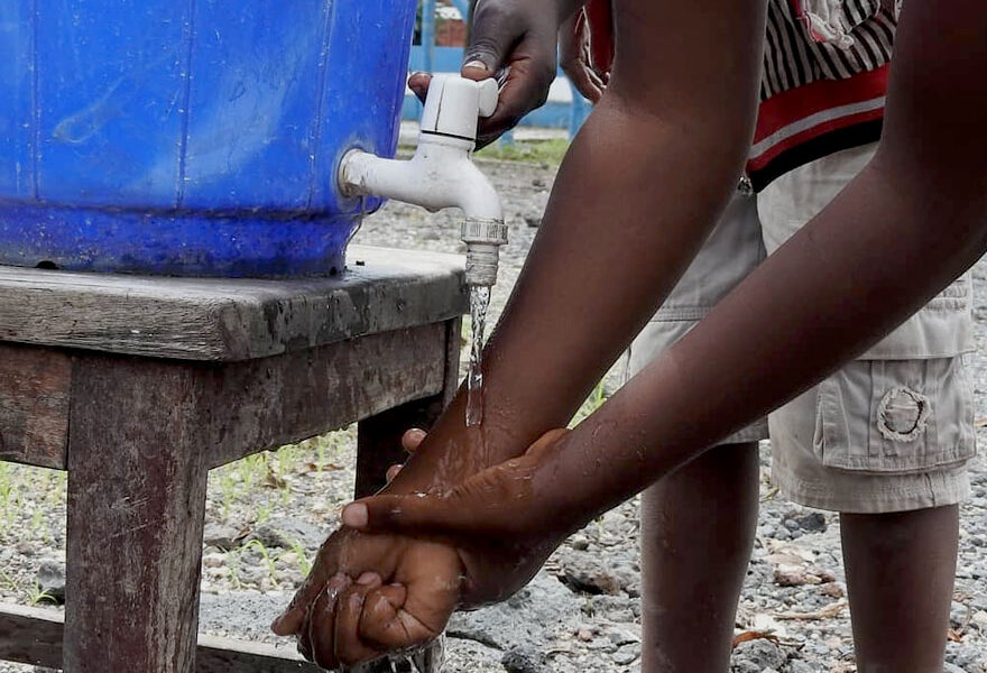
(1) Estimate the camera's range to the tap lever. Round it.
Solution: 1.3 m
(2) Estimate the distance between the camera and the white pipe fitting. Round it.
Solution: 1.3 m
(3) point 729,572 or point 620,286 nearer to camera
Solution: Point 620,286
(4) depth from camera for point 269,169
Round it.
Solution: 1.3 m
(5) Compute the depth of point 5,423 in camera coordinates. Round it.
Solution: 1.3 m
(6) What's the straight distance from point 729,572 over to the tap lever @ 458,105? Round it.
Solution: 0.5 m
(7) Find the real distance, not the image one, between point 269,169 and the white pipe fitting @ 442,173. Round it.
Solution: 0.1 m
